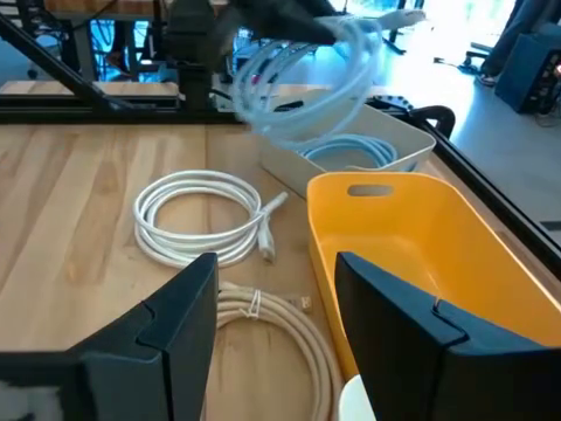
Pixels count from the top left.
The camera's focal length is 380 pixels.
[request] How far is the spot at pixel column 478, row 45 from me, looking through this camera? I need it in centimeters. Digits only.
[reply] 385.8
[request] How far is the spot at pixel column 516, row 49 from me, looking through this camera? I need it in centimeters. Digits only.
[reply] 315.4
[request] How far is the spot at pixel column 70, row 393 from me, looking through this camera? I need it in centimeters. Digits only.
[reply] 3.4
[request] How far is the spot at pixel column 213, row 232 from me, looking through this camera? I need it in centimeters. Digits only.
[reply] 40.3
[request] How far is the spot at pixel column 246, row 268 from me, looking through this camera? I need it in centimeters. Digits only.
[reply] 36.7
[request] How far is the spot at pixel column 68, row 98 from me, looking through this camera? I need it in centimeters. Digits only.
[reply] 58.5
